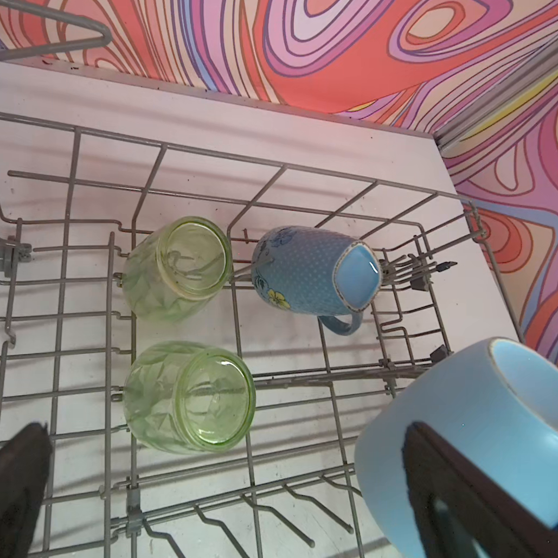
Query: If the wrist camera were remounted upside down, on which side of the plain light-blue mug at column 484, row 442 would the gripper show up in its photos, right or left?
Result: right
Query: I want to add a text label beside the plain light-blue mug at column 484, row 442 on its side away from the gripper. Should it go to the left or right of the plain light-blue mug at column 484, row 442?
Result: right
